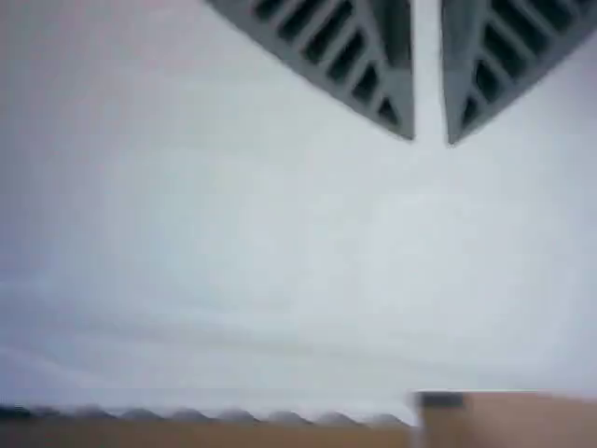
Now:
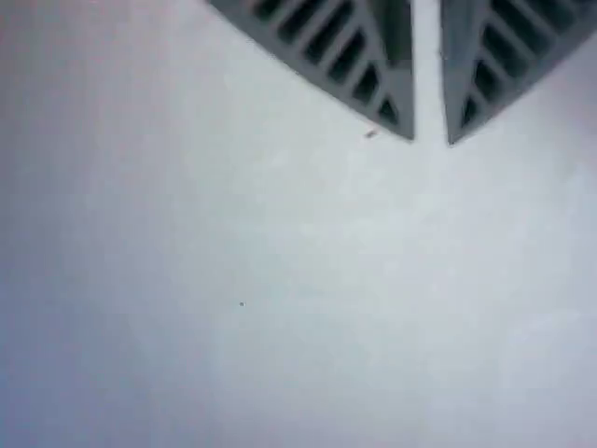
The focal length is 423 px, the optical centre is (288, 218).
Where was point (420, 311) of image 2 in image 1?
[445, 383]
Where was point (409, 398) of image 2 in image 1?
out of view
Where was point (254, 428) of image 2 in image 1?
out of view
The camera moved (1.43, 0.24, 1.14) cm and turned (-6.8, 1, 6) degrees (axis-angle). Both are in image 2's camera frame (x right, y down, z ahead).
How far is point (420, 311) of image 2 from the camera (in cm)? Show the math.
In image 1: (445, 383)
Lens distortion: small
Without the rotation = (445, 383) rotated by (6.8, -1, -6) degrees = (444, 311)
Shift in x = 444 − 420 = 24 px
Pixels from centre = 444 − 288 = 156 px
Depth = (focal length × move right − pixels from centre × move ahead) ÷ shift = (423 × 1.43 − 156 × 1.14) ÷ 24 = (604.89 − 177.84) ÷ 24 = 427.05 ÷ 24 = 17.8 cm
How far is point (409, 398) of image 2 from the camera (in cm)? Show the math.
In image 1: out of view, so can't triangulate
Depth ≈ 16.6 cm
